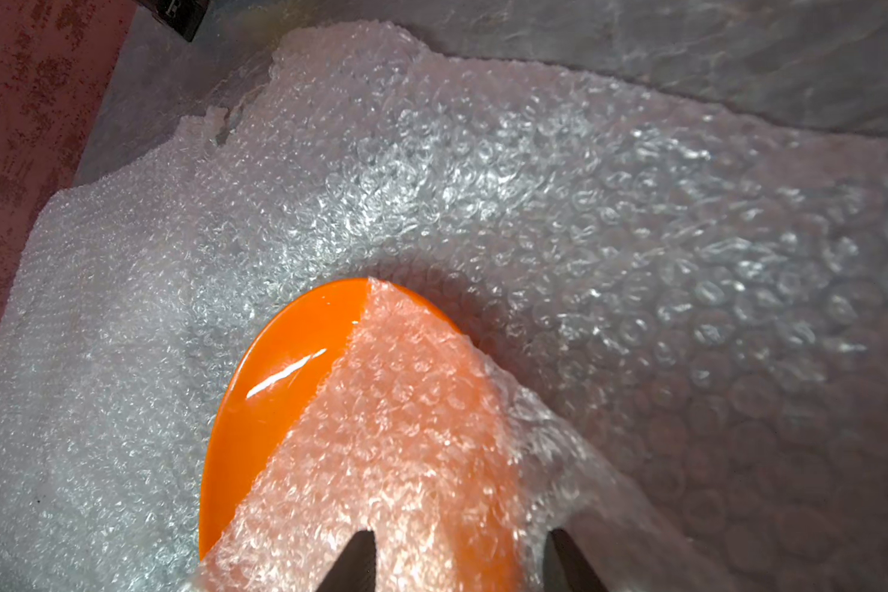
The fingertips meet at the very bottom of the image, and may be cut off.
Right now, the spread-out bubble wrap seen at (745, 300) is 3.9in from the gripper tips.
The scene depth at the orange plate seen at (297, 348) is 6.9in.
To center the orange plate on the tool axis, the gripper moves 2.7in left and 0.1in up.
